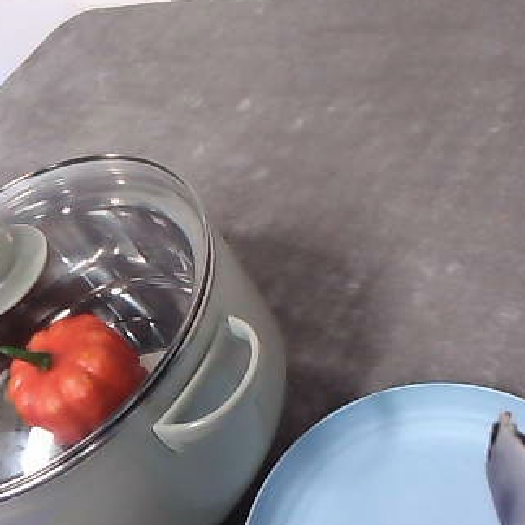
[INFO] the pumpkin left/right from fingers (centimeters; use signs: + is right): -9.3
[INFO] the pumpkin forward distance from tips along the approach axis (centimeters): 26.3
